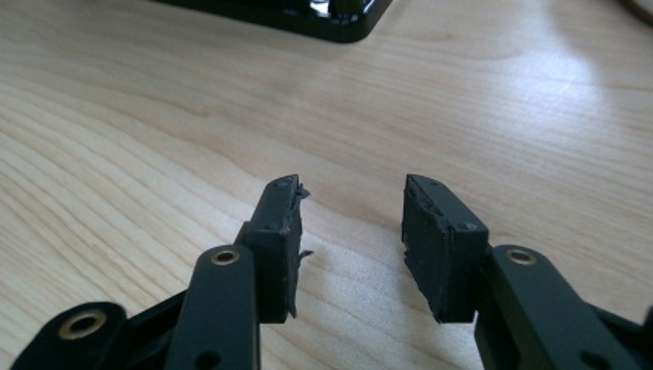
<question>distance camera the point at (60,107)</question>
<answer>The camera is 17.7 centimeters from the point at (60,107).</answer>
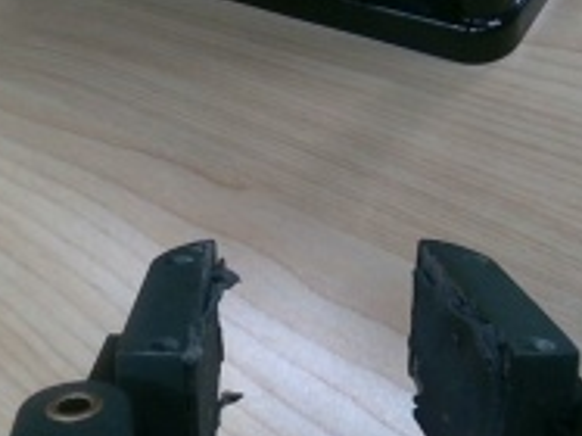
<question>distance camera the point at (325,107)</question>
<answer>The camera is 21.3 centimeters from the point at (325,107).</answer>
